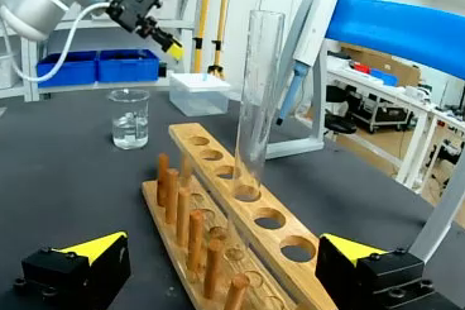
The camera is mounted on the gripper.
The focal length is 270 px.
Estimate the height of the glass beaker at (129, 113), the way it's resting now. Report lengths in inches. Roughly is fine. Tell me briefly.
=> The glass beaker at (129, 113) stands 3 inches high.
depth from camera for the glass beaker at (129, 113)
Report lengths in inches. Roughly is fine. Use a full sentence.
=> The glass beaker at (129, 113) lies at roughly 15 inches from the camera.
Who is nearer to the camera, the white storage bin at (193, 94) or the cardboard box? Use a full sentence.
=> In the depth comparison of the white storage bin at (193, 94) and the cardboard box, the closer one is the white storage bin.
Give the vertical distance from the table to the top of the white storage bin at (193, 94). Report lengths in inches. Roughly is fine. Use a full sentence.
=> Measured up from the table, the highest point of the white storage bin at (193, 94) is at 3 inches.
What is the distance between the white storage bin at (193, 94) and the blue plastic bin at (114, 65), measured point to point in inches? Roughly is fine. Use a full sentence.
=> distance from the white storage bin at (193, 94) to the blue plastic bin at (114, 65) is roughly 50 inches
